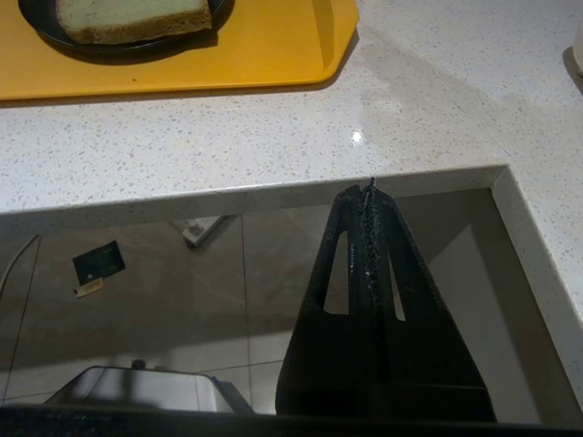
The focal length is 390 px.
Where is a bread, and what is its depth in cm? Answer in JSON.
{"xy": [98, 22], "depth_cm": 33.8}
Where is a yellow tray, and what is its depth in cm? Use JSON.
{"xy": [284, 37], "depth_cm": 39.2}
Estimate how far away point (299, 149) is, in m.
0.33
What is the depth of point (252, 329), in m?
1.01
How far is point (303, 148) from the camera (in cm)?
32.6
